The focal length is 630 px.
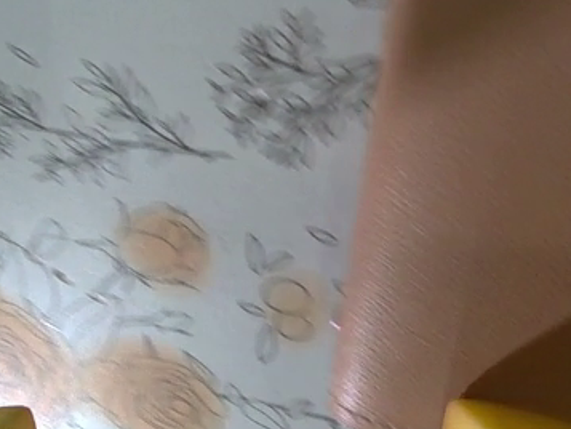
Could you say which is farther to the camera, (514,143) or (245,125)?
(245,125)

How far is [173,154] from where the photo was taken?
0.112 meters

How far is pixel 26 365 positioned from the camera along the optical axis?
0.142m

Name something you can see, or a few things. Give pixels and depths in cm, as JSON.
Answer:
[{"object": "card holder", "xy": [549, 101], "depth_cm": 7.9}]

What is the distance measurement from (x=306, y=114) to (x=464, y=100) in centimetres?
2.9

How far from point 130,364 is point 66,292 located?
0.069 feet

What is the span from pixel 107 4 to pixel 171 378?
0.077m

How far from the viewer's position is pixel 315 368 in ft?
0.407

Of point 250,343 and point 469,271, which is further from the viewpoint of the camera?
point 250,343

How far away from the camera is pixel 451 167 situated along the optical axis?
0.282 ft

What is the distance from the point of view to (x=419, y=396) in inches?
3.92

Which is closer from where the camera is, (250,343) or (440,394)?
(440,394)

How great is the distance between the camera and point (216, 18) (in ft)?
0.329

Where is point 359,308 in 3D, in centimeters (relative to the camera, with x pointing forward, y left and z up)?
(9.9, -1.1, -1.5)

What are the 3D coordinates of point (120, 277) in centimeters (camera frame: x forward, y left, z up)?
(12.6, 3.4, -1.3)

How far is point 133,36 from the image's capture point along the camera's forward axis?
104mm

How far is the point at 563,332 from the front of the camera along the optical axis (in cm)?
9.0
